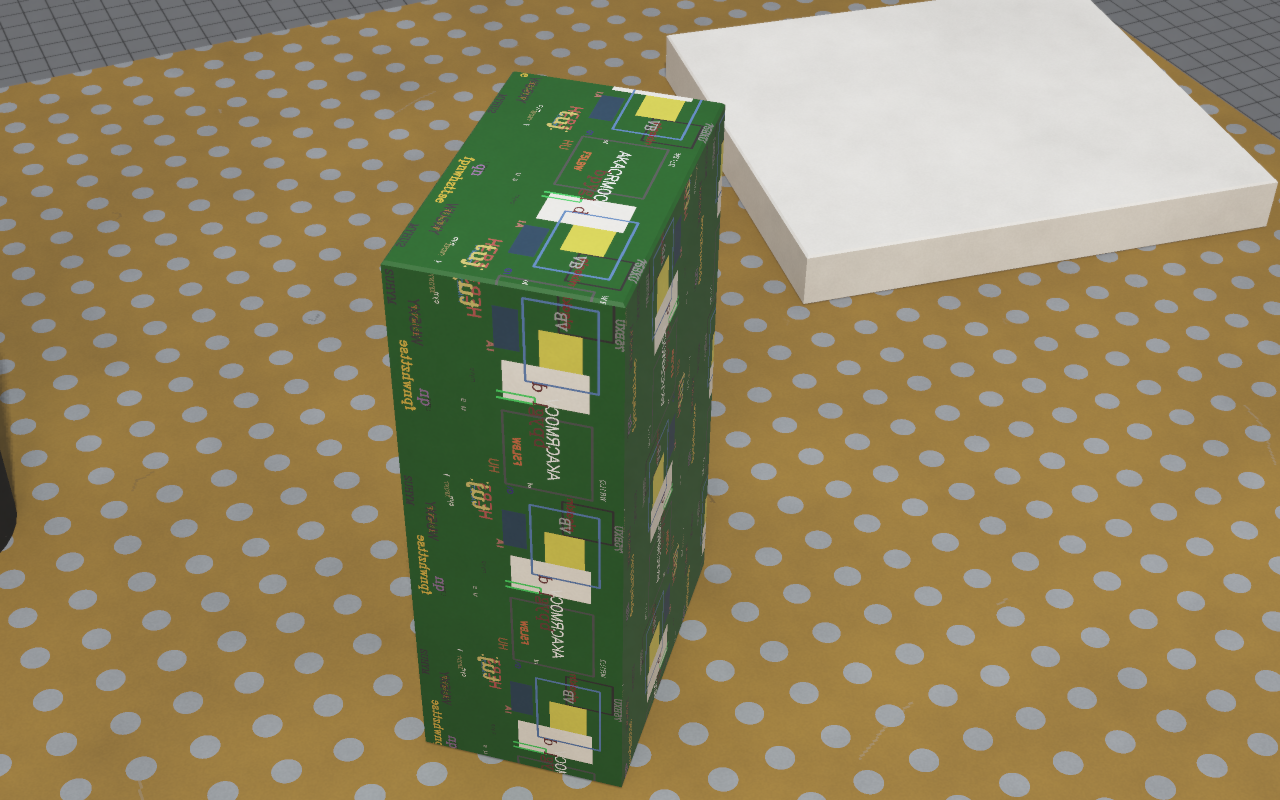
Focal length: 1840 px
What is the distance between the camera and the box near (960, 142)?

approximately 75.4cm

What is the distance between the camera and the surface at (653, 397)?

approximately 46.5cm

What is the distance between the camera and the surface at (1273, 119)?

approximately 206.8cm

What is the distance between the camera and the surface at (631, 588)?

approximately 48.2cm

What is the distance between the camera and the surface at (22, 36)?

approximately 218.4cm

What is the distance between the camera and the surface at (1022, 216)?

approximately 71.2cm

Measure the box near (960, 142) to the surface at (22, 36), straight line.

approximately 170.3cm

